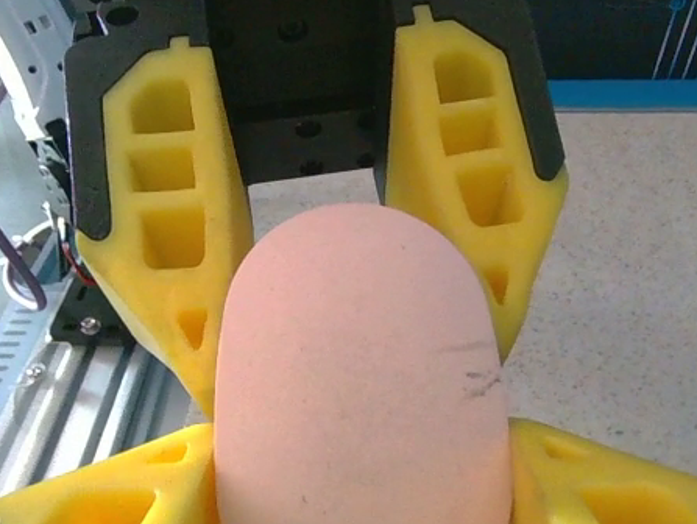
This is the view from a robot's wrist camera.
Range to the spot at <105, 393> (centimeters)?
45.1 centimeters
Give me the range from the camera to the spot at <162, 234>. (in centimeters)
10.3 centimeters
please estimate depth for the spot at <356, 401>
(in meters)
0.081 meters
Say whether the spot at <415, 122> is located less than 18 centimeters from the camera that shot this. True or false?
true
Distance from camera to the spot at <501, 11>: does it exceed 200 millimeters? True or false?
false
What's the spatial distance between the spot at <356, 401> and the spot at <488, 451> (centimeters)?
1.8 centimeters
